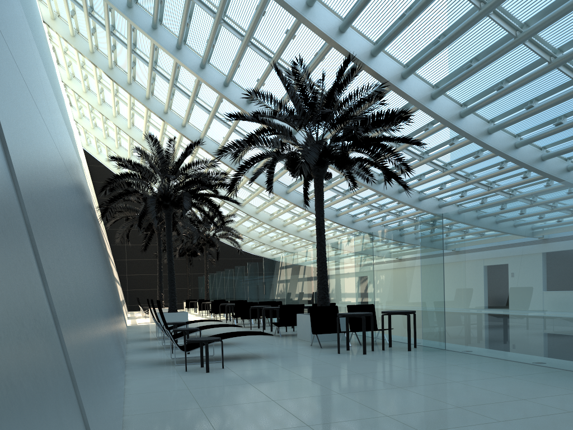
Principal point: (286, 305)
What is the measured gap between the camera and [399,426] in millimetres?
4346

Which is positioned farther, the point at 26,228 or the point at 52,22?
the point at 52,22

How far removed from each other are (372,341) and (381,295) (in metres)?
2.43

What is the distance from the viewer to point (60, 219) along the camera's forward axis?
4139mm

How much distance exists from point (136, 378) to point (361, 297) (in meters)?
6.38

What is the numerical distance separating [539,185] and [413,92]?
270 inches

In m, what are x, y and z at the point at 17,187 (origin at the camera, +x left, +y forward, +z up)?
(1.37, 2.48, 0.60)

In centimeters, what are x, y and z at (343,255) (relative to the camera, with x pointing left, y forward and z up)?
(-161, 1384, 144)

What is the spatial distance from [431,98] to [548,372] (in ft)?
28.0

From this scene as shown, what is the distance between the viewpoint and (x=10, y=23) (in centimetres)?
465

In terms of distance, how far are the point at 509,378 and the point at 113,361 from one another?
507cm

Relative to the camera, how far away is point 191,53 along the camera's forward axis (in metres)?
16.6

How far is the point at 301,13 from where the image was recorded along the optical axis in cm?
1145

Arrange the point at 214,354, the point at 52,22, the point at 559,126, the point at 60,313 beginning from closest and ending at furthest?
the point at 60,313
the point at 214,354
the point at 559,126
the point at 52,22

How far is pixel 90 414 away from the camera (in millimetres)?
2765

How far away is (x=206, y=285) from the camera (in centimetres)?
3028

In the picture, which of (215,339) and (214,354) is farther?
(214,354)

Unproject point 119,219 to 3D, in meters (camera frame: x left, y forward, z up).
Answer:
(7.56, 22.07, 3.92)

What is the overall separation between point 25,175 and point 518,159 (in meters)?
13.7

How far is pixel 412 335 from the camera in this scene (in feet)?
34.8

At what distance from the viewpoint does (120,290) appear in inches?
1063

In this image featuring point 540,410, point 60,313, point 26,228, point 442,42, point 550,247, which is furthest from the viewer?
point 442,42

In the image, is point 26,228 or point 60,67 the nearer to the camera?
point 26,228
